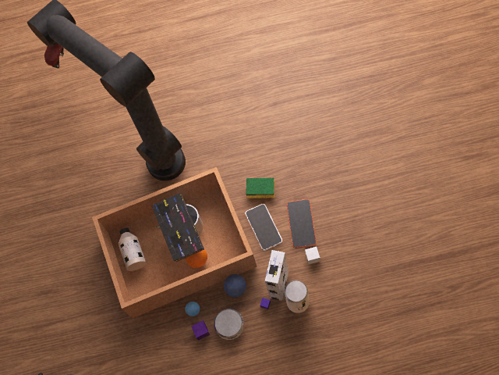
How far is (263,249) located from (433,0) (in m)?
1.058

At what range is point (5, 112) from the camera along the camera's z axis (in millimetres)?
2477

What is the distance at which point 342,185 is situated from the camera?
88.24 inches

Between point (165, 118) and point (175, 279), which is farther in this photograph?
point (165, 118)

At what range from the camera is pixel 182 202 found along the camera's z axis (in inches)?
83.26

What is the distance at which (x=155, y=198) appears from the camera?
7.136 feet

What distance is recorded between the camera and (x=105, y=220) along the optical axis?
2180 millimetres

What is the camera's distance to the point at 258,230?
2.202 m

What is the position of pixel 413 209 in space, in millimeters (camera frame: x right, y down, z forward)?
(497, 67, 2186)

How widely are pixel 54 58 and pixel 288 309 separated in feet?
3.439

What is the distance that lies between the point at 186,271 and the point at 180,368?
286 mm

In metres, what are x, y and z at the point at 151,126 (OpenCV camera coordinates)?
(-0.275, -0.172, 2.030)

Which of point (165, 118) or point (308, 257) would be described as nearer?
point (308, 257)

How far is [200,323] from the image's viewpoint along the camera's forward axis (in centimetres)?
207.7

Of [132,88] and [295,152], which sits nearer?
[132,88]

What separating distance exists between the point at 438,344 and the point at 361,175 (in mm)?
558

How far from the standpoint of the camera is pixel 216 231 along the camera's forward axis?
7.287 ft

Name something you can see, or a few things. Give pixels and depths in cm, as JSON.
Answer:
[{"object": "bottle", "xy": [131, 251], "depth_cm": 216.0}, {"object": "ball", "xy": [192, 308], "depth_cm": 209.2}]
